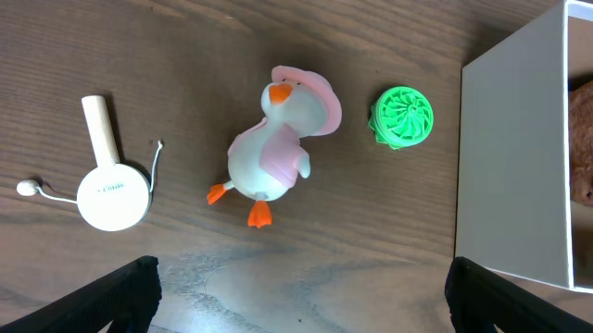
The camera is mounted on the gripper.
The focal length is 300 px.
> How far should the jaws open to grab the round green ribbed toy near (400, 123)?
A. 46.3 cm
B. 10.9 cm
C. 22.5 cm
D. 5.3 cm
D.
